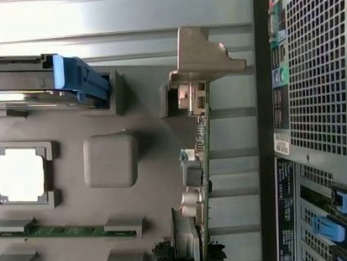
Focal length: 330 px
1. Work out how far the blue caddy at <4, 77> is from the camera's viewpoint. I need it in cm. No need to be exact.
17 cm.
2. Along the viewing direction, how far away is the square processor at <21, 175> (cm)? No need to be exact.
31 cm.
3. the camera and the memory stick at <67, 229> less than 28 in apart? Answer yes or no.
Yes.
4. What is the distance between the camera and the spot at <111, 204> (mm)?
326 mm.
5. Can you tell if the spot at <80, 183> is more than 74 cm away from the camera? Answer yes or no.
No.
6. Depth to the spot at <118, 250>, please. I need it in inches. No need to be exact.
13 in.
